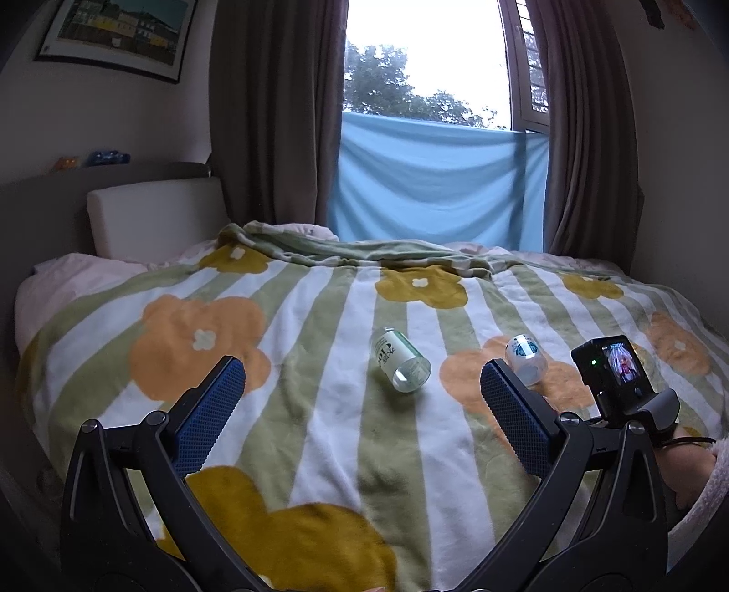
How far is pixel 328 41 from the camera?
33.93 inches

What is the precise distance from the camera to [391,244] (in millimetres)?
917

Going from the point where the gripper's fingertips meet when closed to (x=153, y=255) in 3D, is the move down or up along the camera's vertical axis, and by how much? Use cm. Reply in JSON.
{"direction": "up", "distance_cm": 11.1}

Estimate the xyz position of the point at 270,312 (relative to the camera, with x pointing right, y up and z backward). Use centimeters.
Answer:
(-19.5, -6.8, -55.5)

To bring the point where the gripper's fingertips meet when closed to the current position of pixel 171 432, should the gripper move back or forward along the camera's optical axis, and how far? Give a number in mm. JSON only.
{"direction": "back", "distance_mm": 71}

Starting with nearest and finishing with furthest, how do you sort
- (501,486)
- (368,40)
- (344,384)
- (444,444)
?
(501,486), (444,444), (344,384), (368,40)

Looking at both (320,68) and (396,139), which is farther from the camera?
(396,139)

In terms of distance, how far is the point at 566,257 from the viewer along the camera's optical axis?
104.1cm

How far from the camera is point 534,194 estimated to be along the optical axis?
3.861ft

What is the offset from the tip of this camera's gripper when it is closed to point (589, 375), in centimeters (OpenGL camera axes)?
(19.5, -4.8, -4.5)

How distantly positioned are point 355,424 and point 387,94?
4.394 feet

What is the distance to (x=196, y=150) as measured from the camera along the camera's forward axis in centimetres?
100.9

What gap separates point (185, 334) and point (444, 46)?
1576 mm

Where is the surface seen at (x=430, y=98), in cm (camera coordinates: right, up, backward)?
(31.3, 87.1, -111.9)

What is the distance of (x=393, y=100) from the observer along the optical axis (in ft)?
3.72

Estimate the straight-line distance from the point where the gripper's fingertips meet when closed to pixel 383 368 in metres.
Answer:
0.29

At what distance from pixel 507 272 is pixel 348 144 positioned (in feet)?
2.92

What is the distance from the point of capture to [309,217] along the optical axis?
1.14 m

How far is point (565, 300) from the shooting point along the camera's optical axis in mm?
605

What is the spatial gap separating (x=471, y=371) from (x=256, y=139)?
1.17 metres

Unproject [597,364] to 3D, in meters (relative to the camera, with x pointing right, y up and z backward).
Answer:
(0.199, -0.073, -0.171)

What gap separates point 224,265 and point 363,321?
1.424 feet

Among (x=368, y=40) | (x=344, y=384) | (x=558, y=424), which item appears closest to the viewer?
(x=558, y=424)

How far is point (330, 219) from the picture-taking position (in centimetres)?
131.9

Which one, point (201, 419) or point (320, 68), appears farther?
point (320, 68)

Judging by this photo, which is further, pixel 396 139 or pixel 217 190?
pixel 396 139

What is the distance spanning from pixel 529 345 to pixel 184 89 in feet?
4.91
